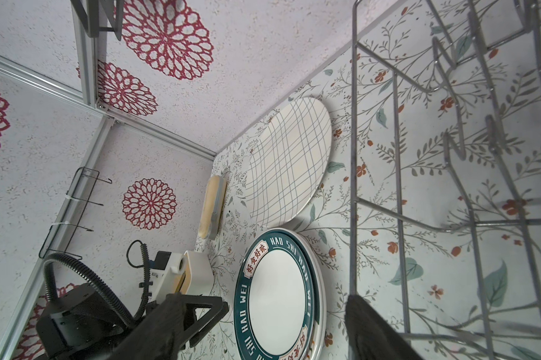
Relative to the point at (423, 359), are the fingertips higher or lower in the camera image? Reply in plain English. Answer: In the camera image, the fingertips appear higher than the point at (423, 359).
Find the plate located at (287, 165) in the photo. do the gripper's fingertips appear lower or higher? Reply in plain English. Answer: In the photo, the gripper's fingertips appear lower than the plate located at (287, 165).
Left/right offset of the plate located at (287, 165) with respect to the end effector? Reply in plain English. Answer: To line the gripper up with the plate located at (287, 165), it needs to move 4.2 cm right.
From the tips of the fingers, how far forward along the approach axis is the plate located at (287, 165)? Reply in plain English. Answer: Looking down the gripper's axis, the fingertips are behind the plate located at (287, 165) by 34.6 cm.
